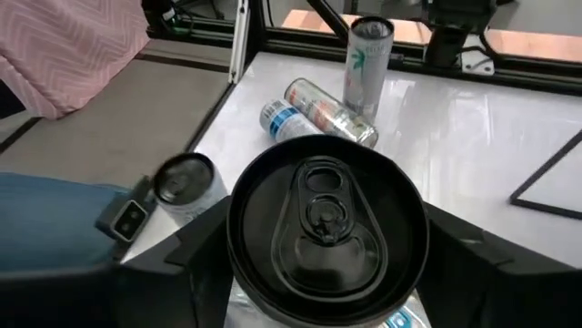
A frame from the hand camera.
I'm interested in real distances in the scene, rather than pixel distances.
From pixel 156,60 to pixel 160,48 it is 14.8 cm.
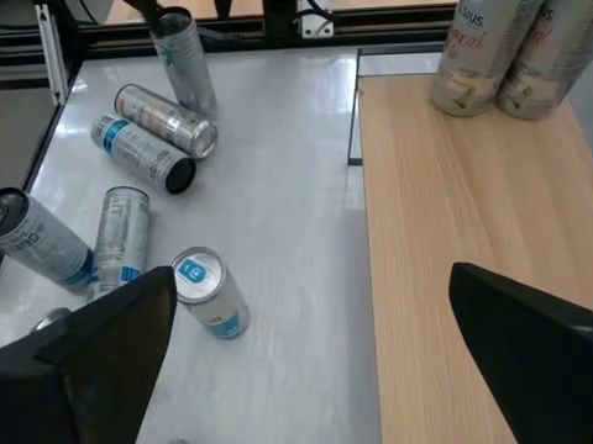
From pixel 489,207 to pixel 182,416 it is 35.6 cm.
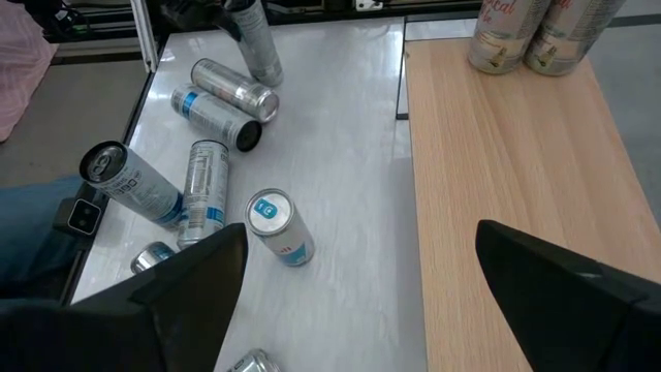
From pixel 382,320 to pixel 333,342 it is 6.5 cm.
